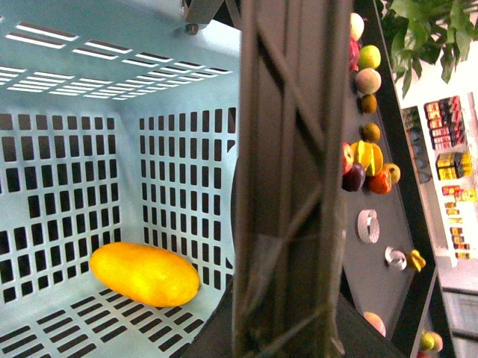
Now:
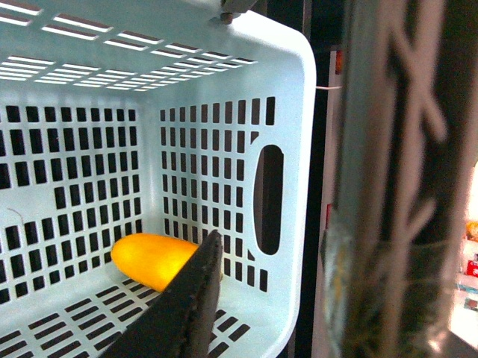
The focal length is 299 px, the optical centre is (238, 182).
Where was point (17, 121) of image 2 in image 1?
out of view
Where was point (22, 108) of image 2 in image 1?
out of view
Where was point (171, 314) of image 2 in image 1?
on the gripper
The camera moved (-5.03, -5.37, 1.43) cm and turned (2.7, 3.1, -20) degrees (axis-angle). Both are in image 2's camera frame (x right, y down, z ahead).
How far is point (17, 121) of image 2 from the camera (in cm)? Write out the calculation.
Match in image 1: out of view, so can't triangulate
Depth ≈ 25.1 cm
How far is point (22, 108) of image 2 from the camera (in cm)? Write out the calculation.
Match in image 1: out of view, so can't triangulate
Depth ≈ 25.0 cm
